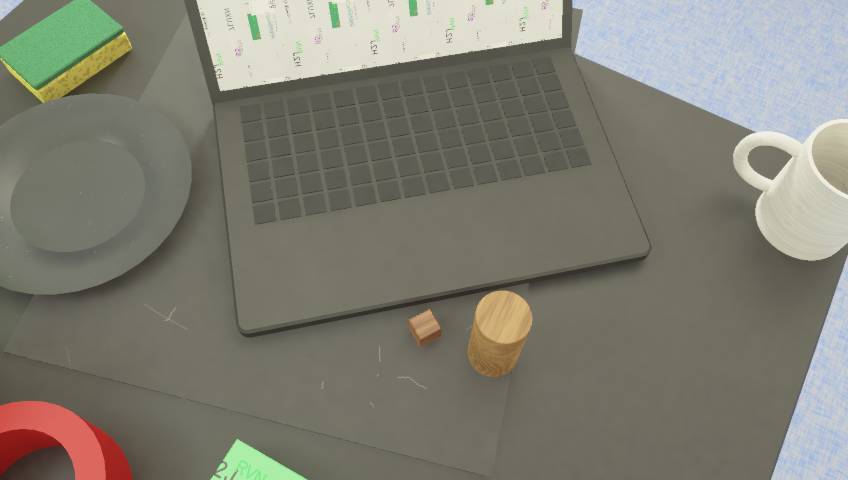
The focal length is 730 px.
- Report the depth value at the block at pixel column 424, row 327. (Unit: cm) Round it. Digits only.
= 50
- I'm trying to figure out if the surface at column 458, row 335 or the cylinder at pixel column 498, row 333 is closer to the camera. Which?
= cylinder at pixel column 498, row 333
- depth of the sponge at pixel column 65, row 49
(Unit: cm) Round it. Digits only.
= 60
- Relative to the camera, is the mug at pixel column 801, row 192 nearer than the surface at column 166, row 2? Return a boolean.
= True
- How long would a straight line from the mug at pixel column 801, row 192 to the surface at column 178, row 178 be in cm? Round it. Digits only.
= 45
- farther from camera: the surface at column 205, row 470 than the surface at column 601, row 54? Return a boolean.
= False
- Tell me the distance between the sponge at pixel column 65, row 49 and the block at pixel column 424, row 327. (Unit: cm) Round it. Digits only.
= 38
